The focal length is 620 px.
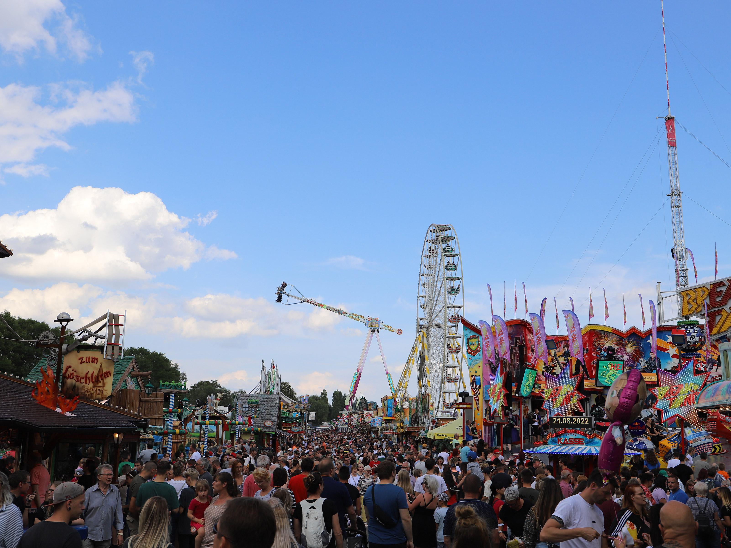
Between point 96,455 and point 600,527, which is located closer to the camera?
point 600,527

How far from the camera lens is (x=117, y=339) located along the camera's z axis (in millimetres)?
17887

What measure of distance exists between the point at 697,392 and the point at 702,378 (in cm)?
316

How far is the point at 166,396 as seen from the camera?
98.6 ft

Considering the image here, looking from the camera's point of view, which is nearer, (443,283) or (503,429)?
(503,429)

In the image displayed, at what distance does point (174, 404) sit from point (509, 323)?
2136 cm

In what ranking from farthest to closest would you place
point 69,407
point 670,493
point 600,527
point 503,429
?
point 503,429
point 69,407
point 670,493
point 600,527

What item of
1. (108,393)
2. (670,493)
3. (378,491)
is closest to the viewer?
(378,491)

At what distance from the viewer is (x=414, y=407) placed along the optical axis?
63.9m

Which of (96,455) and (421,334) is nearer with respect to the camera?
(96,455)

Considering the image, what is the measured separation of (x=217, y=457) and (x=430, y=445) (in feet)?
73.3

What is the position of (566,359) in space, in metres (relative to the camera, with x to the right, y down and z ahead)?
(12.81, 5.47, 40.27)

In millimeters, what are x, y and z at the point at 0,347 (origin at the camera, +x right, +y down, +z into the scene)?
(-31492, 6337, 52929)

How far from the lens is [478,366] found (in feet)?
134

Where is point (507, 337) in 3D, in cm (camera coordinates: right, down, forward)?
(830, 370, 3667)

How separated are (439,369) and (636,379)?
40.7 metres

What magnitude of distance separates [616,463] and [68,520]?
13032 millimetres

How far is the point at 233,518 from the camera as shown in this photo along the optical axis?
2681mm

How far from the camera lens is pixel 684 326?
41160 millimetres

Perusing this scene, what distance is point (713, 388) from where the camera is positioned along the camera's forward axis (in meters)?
19.5

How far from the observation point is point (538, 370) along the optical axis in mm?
37851

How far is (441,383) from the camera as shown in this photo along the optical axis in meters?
55.0

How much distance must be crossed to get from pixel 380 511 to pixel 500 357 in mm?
29982
